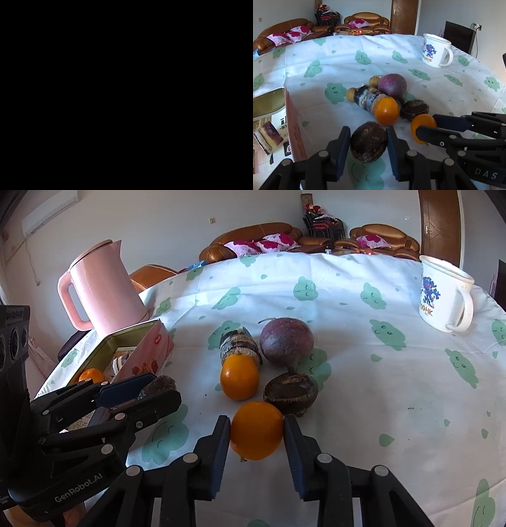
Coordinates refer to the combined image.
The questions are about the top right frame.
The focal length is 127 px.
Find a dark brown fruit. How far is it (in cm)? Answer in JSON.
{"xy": [369, 142], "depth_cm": 10.3}
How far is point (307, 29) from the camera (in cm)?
246.6
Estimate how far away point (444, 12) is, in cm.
190.4
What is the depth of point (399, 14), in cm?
339.4
